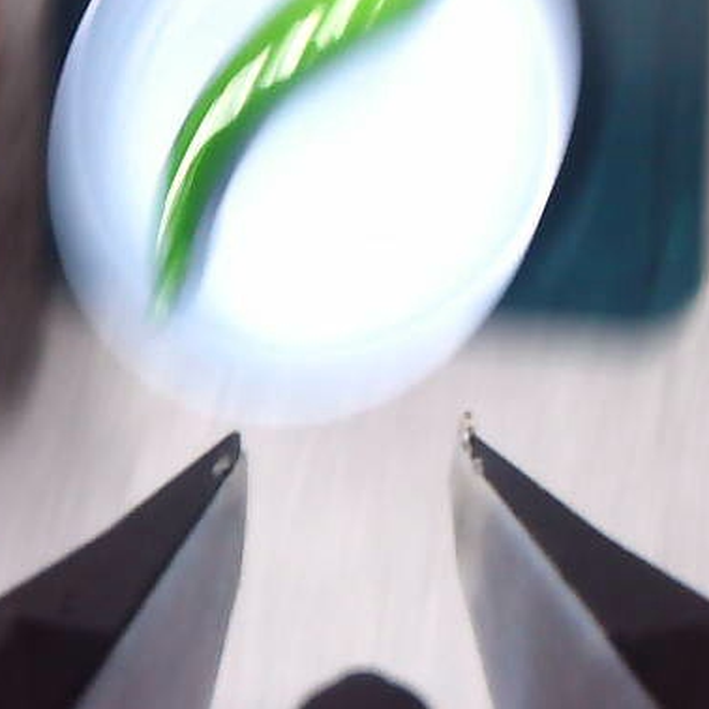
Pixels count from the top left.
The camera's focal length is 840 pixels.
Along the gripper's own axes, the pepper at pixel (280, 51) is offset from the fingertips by 24 millimetres left, 44 millimetres up and 193 millimetres forward.
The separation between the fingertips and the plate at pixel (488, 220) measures 163 millimetres.
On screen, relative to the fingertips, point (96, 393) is higher.
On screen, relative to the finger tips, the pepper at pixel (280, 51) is higher.
